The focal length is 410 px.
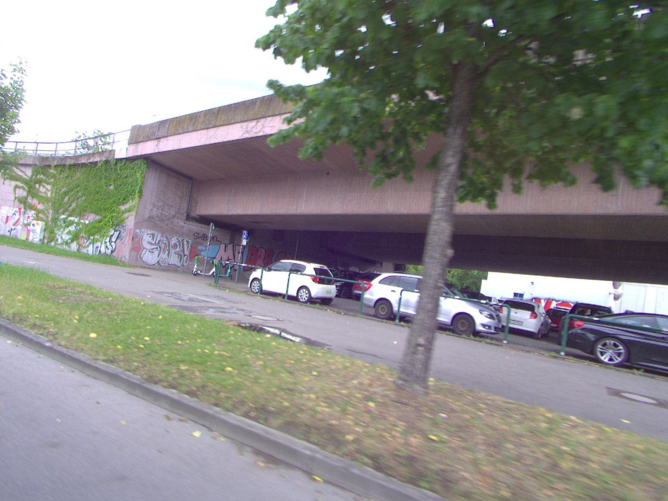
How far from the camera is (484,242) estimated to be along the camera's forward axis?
26053 millimetres

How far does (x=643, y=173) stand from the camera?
3666mm

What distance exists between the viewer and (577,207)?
540 inches

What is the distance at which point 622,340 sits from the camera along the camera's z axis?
32.0 ft

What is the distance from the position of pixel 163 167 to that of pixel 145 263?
522cm

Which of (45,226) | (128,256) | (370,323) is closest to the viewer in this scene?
(370,323)

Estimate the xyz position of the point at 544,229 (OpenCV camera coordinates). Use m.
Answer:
(8.07, -0.77, 16.19)

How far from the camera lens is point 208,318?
7.78 meters

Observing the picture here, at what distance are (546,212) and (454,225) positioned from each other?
11.5m

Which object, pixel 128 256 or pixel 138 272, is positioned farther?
pixel 128 256

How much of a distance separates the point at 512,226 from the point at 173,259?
17721 mm

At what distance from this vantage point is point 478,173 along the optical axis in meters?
5.60

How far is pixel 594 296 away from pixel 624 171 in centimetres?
4681

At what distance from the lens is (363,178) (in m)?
18.1

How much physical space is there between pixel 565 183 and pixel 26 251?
2545 cm

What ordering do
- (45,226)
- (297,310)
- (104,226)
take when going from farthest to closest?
(45,226) → (104,226) → (297,310)

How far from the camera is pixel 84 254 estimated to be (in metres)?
23.6

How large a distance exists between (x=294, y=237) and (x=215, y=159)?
12.5m

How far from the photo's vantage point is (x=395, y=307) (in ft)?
41.8

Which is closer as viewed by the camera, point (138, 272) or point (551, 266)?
point (138, 272)

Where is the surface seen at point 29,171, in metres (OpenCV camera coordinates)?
(-20.94, -5.23, 27.70)

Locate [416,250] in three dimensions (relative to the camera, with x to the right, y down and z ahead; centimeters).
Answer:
(574, 0, 2908)

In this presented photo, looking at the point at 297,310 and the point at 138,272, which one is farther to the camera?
the point at 138,272
